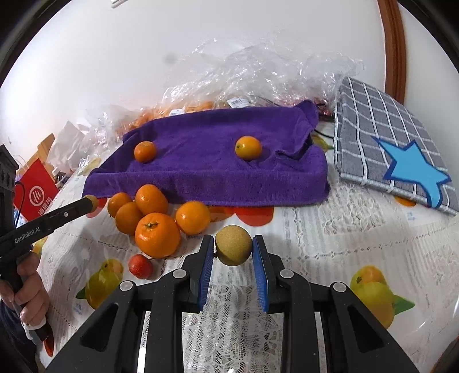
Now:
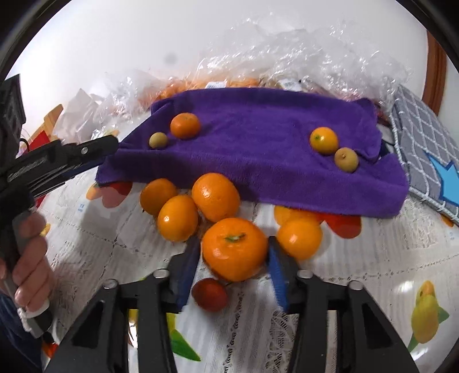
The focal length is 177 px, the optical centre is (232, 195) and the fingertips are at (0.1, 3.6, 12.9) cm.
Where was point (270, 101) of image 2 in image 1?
[218, 121]
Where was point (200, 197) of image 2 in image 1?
[139, 201]
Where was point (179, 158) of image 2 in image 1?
[131, 176]
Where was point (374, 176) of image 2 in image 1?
[295, 170]
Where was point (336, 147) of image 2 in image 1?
[258, 151]
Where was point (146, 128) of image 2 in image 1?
[117, 156]
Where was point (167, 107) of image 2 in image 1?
[134, 136]
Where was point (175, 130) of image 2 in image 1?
[137, 156]
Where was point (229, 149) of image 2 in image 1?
[174, 167]
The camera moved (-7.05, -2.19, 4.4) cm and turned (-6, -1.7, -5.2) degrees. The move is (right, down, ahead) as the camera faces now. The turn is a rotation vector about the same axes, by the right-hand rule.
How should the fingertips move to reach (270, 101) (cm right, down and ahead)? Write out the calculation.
Same point in image 1: (218, 121)
Lens distortion: too large to triangulate
Depth by eye ≈ 26.9 cm
Right of the camera ≈ 6.5 cm
Down from the camera ≈ -16.0 cm
From the fingertips = (right, down, depth) - fingertips = (6.5, -16.0, 26.9) - (0.1, 3.6, 12.9) = (6.4, -19.6, 14.0) cm
Between the fingers? no
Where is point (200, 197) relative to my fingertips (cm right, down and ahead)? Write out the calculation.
Same point in image 1: (139, 201)
Lens distortion: too large to triangulate
Depth by eye ≈ 12.7 cm
Right of the camera = (x - centre x) · depth / focal length = (200 - 232) · 12.7 / 177 = -2.3 cm
Down from the camera = (y - centre y) · depth / focal length = (197 - 195) · 12.7 / 177 = 0.1 cm
From the fingertips = (right, down, depth) - fingertips = (-2.3, 0.1, 12.7) - (0.1, 3.6, 12.9) = (-2.4, -3.5, -0.2) cm
Between the fingers? no
